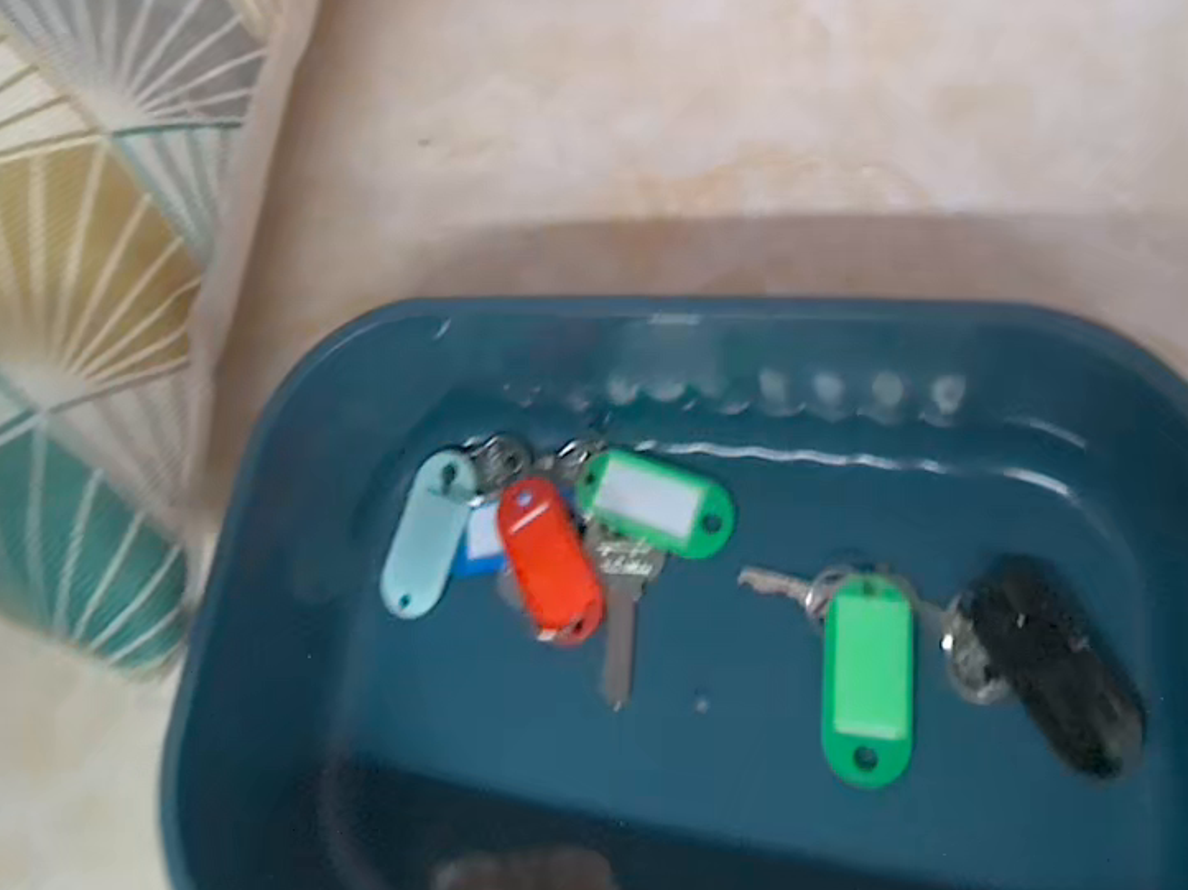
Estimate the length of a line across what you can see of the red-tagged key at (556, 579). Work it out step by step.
True span ≈ 4.8 cm
Opposite edges: (512, 485), (584, 638)
Apparent span = sqrt((584 - 512)^2 + (638 - 485)^2) = 169 px
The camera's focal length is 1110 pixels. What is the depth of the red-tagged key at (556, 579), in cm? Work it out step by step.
Depth = focal length * true span / apparent span = 1110 * 4.8 / 169 = 31.5 cm
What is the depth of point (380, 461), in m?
0.356
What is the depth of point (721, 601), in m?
0.314
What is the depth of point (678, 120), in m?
0.393
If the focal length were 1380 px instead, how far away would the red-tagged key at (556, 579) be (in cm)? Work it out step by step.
Depth = focal length * true span / apparent span = 1380 * 4.8 / 169 = 39.2 cm
